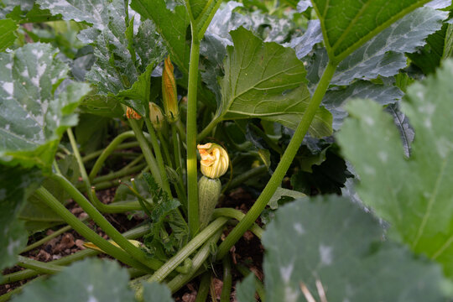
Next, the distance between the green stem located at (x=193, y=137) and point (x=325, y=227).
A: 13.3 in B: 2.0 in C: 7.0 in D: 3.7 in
A
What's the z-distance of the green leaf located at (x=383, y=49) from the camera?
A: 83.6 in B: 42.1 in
B
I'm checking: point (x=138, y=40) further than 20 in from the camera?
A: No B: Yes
B
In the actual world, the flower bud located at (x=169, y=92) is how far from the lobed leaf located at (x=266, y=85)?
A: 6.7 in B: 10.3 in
A
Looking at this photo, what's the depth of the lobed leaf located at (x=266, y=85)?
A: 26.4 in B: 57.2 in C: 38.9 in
C
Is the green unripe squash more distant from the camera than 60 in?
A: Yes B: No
B
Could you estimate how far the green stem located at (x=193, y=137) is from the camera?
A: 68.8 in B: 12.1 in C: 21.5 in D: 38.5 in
D
